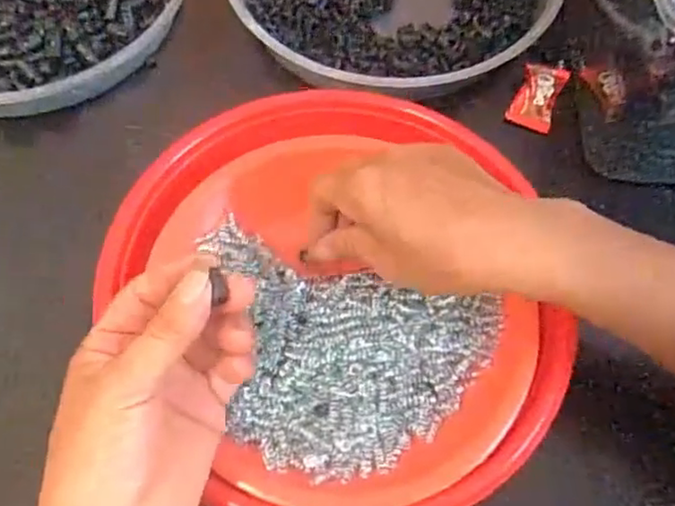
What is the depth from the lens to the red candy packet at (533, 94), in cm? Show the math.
Opposite edges: (548, 66), (524, 127)
True size parallel to the image plane ≈ 4.3 cm
Apparent size = √((548 − 524)² + (127 − 66)²) = 66 px
Focal length ≈ 650 px
Depth = focal length × true size ÷ apparent size = 650 × 4.3 ÷ 66 = 42.3 cm
